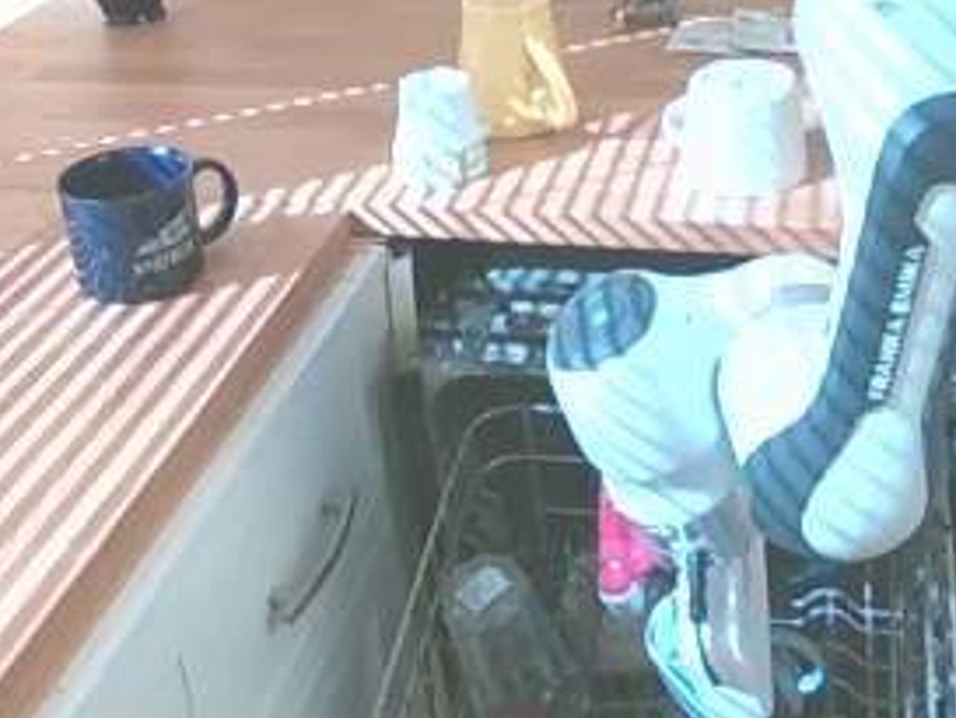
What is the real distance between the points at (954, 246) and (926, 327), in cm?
4.2
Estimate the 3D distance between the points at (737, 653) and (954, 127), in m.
0.344
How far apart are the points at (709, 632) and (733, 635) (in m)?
0.014
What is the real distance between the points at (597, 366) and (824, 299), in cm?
13.0
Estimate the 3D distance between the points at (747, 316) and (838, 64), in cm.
17.4
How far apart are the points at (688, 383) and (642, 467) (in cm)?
5.5
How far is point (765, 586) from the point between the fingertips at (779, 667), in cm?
5.3
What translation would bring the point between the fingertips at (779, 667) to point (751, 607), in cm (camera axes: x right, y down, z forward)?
-4.3, -7.4, -10.7
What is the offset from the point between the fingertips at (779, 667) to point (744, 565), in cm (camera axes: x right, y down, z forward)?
-4.4, -9.5, -9.1
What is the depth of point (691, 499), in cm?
78.7
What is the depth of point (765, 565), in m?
0.941
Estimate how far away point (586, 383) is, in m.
0.746
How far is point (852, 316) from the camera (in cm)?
64.4
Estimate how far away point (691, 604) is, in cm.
78.6
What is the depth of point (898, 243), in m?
0.626
